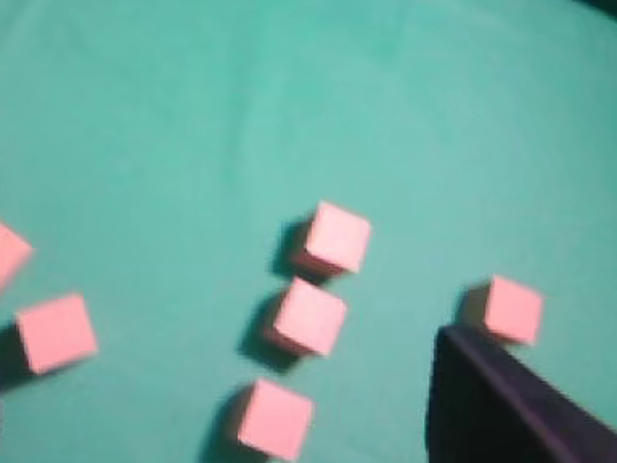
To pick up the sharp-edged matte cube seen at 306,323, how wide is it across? 3.1 centimeters
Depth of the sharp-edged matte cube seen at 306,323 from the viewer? 39.0 centimeters
